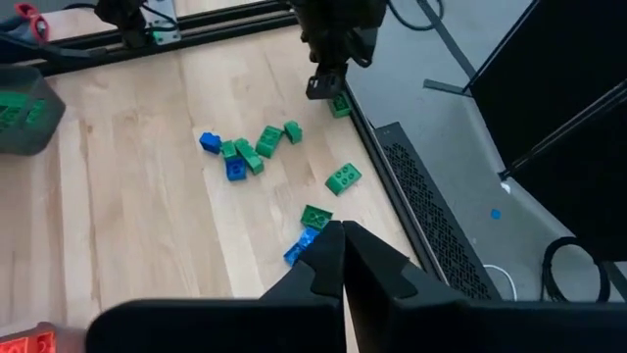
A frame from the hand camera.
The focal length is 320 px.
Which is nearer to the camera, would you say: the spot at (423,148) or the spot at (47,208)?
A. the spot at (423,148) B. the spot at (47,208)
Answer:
B
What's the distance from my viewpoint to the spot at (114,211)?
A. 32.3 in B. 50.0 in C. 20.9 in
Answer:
C
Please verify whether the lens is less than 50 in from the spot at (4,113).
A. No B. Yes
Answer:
B
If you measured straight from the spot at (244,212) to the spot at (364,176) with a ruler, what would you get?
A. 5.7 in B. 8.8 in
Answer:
B
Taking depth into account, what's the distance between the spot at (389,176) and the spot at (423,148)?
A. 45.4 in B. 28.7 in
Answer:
A
